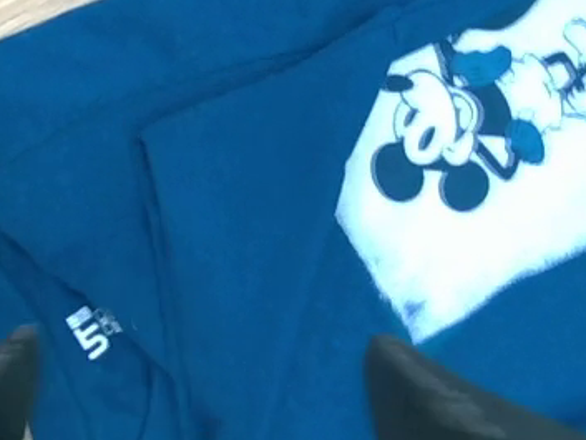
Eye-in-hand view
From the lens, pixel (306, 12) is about 31.6 centimeters away.
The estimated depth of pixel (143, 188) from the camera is 29.3 centimeters.
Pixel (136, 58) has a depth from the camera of 30.0 centimeters.
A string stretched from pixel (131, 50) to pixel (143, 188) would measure 6.4 centimeters.
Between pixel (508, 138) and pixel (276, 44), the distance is 12.2 centimeters.
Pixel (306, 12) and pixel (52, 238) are 15.8 centimeters apart.
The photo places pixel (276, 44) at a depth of 31.1 centimeters.
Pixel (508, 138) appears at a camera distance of 33.3 centimeters.
